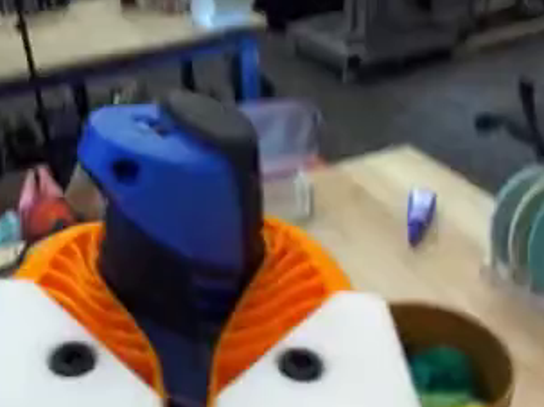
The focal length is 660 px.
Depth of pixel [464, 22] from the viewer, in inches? 165.2 in
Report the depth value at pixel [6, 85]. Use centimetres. 187.7 cm
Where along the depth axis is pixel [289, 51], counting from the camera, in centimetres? 435.7 cm
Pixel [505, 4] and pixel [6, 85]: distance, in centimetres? 372.8 cm
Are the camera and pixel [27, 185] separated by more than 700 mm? Yes
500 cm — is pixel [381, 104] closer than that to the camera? Yes
